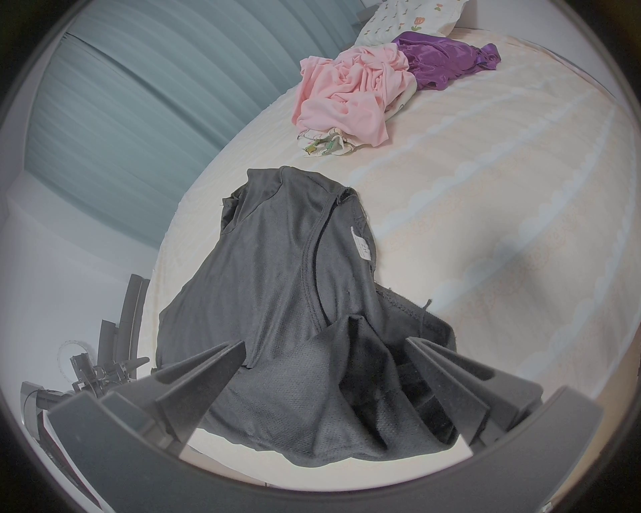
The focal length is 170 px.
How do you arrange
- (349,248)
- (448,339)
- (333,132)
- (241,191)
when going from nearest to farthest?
(448,339), (349,248), (333,132), (241,191)

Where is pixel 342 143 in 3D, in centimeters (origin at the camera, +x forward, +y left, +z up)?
(19.8, -2.9, 14.7)

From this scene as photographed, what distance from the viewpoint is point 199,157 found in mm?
1192

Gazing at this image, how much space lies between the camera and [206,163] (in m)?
1.256

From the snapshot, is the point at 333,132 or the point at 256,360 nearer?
the point at 256,360

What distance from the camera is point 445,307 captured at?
101 mm

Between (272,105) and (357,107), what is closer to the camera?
(357,107)

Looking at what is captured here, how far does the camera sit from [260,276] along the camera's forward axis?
201mm

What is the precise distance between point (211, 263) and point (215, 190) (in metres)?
0.380

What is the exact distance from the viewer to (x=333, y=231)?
0.172 meters

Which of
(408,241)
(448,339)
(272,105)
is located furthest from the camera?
(272,105)

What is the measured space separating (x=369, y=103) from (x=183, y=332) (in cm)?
47.2

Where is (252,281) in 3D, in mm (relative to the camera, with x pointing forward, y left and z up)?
(206, 83, -30)

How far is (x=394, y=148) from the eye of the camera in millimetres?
178

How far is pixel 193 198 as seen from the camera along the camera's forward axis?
2.531ft

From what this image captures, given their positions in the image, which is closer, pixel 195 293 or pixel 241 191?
pixel 195 293

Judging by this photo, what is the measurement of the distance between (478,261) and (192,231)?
0.682 metres

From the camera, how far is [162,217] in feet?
5.034

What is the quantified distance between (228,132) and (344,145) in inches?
58.10

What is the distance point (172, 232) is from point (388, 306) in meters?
1.134

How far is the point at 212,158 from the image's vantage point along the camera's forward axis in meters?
1.244

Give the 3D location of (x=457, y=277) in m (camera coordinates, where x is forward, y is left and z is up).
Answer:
(0.102, -0.098, -0.015)

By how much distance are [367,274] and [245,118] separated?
156.8cm
